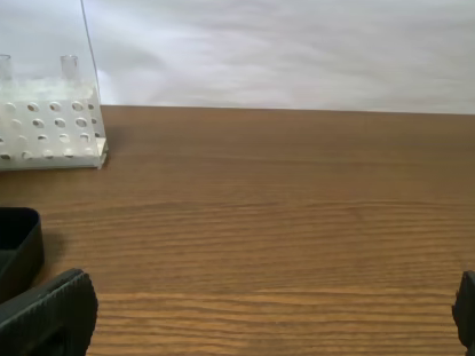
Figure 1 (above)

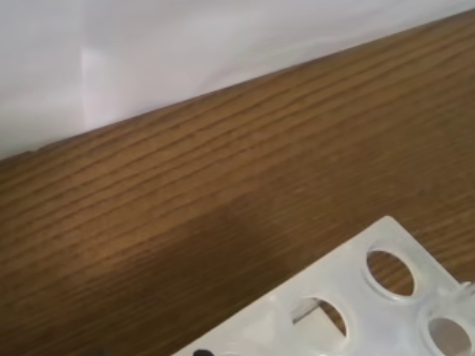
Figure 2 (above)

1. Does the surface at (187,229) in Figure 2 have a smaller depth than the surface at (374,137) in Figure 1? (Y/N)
Y
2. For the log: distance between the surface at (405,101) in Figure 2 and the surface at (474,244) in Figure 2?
approximately 10.8 cm
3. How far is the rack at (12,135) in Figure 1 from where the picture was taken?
approximately 43.9 cm
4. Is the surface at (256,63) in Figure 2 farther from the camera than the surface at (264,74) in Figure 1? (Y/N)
N
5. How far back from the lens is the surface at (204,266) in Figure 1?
approximately 33.7 cm
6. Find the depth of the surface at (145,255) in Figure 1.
approximately 34.8 cm
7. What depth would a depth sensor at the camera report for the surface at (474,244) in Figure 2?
approximately 28.9 cm
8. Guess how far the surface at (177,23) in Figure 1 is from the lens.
approximately 56.0 cm
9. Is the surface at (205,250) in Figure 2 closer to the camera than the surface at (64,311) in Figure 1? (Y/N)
N
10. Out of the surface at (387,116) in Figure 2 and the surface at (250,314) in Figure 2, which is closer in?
the surface at (250,314) in Figure 2
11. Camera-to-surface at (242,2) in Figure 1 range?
approximately 54.1 cm
